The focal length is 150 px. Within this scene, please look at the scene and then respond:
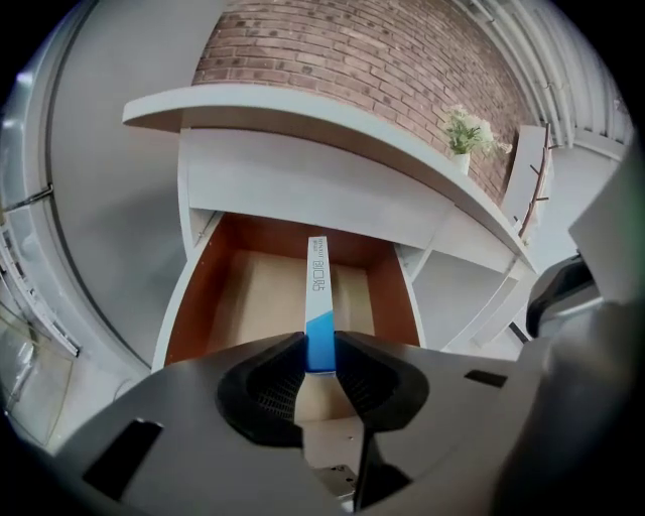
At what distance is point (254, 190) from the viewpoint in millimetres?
127

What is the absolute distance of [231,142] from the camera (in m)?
0.097

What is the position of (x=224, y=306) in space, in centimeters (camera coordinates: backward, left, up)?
(-20.2, 14.7, -7.4)

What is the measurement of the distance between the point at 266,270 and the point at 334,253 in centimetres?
12.5

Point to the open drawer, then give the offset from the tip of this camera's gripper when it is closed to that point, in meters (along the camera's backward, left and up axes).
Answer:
(192, 303), offset (-0.030, 0.155, 0.001)

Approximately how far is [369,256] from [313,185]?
197 millimetres

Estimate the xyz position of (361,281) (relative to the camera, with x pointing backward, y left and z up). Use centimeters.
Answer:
(-29.4, -7.9, -4.7)

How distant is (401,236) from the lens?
0.178m

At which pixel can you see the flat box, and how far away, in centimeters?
(319, 303), 11.9 centimeters

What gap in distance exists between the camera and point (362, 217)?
158 mm

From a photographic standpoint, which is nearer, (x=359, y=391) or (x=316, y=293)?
(x=359, y=391)

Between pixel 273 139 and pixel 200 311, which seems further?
pixel 200 311

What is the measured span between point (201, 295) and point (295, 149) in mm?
193

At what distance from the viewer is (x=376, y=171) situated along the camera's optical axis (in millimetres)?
128

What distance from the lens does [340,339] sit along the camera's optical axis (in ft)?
0.303

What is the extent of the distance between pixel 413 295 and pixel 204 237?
0.292 meters

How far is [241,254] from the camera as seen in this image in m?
0.255

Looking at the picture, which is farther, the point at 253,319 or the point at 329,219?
the point at 253,319

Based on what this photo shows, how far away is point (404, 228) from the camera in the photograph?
17.2 cm
